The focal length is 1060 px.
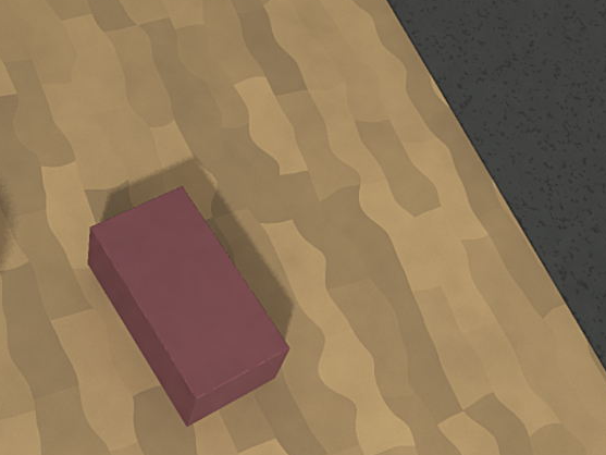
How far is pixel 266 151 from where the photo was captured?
1.735ft

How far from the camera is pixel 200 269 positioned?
449mm

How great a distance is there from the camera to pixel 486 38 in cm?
59.4

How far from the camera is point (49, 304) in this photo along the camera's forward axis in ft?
1.527

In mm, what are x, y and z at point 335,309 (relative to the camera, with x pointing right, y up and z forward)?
(15, -38, 494)

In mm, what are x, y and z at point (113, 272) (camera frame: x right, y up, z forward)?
(-80, -19, 447)

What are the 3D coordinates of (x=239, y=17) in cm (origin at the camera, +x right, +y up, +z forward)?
(-3.4, 11.2, 56.8)

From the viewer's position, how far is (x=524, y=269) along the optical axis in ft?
1.727

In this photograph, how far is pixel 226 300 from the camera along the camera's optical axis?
445 millimetres

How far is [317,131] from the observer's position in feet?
1.777

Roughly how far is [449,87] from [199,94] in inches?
5.36

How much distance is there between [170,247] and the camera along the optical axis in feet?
1.481

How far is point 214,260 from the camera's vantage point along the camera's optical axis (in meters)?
0.453

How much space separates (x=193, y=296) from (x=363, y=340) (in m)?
0.091
